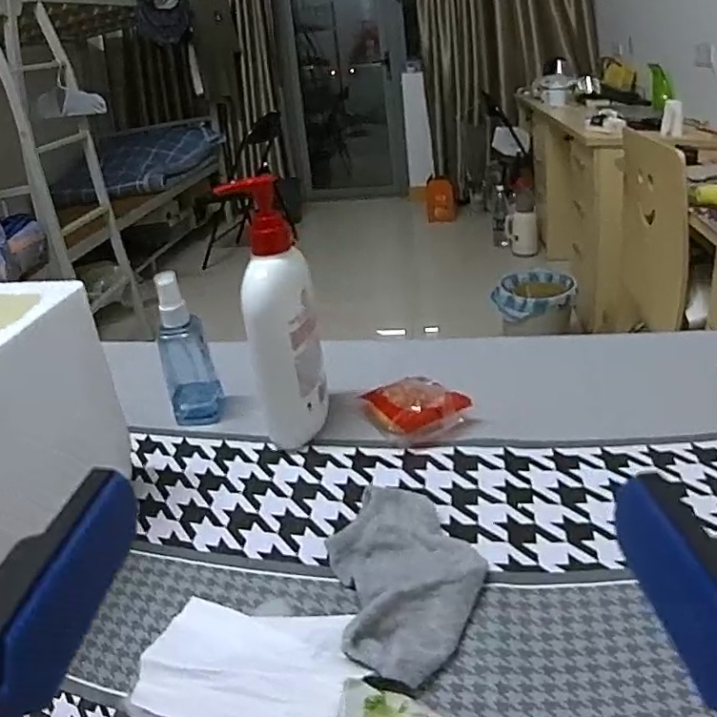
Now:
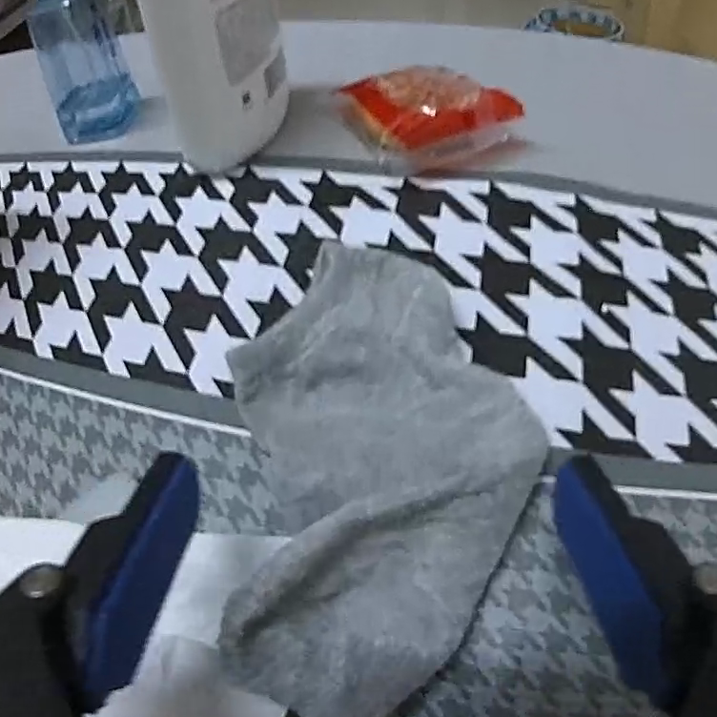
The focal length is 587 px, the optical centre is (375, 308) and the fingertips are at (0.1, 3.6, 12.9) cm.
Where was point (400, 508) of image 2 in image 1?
[418, 587]
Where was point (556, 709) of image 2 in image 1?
[502, 684]
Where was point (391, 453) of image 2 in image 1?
[411, 575]
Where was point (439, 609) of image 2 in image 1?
[440, 636]
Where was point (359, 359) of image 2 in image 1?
[391, 541]
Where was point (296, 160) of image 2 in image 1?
[338, 442]
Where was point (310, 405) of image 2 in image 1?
[368, 563]
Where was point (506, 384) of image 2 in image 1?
[467, 546]
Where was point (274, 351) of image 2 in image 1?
[348, 539]
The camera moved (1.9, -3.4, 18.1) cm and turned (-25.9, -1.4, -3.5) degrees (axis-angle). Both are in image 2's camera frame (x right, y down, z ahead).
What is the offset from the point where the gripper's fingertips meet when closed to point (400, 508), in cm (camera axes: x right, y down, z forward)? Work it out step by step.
Match in image 1: (418, 587)
Lens distortion: too large to triangulate
Depth by eye ≈ 13.0 cm
Right of the camera ≈ 0.6 cm
Down from the camera ≈ 4.6 cm
Offset = (right, down, depth) − fingertips = (0.6, 4.6, 13.0) − (0.1, 3.6, 12.9) = (0.5, 1.0, 0.1) cm
Between the fingers? yes
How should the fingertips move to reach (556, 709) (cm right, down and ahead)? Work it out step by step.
Match in image 1: (502, 684)
Lens distortion: too large to triangulate
Depth by eye ≈ 11.5 cm
Right of the camera ≈ 4.5 cm
Down from the camera ≈ 10.0 cm
Offset = (right, down, depth) − fingertips = (4.5, 10.0, 11.5) − (0.1, 3.6, 12.9) = (4.4, 6.4, -1.4) cm
Between the fingers? no
